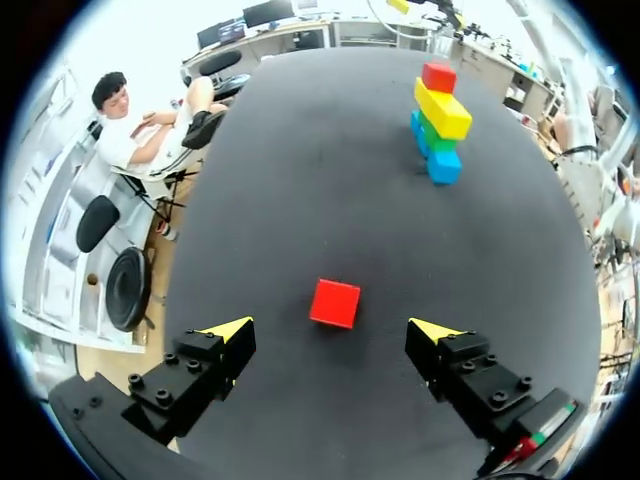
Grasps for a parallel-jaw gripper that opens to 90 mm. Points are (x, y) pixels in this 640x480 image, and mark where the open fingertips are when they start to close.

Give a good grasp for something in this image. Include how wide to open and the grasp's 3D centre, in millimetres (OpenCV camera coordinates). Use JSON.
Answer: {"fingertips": [[305, 299], [368, 313]], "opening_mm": 54, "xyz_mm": [6, 51, 168]}

